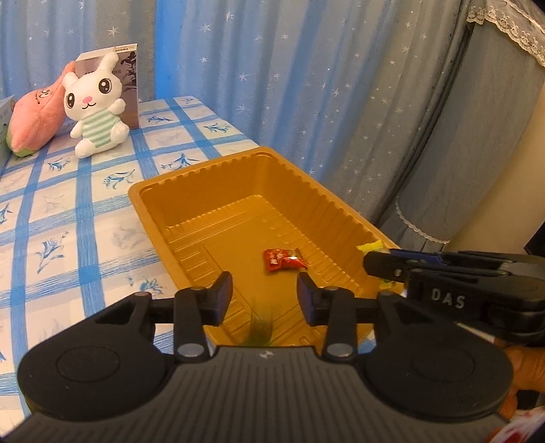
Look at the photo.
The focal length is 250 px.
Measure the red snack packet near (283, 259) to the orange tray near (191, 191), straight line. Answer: 14.1 centimetres
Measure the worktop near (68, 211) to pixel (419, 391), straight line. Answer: 41.3 centimetres
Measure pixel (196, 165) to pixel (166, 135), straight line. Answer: 22.6 centimetres
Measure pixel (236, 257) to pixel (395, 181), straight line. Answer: 111.4 centimetres
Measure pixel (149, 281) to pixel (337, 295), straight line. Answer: 22.5 centimetres
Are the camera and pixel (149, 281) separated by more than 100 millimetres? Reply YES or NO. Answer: YES
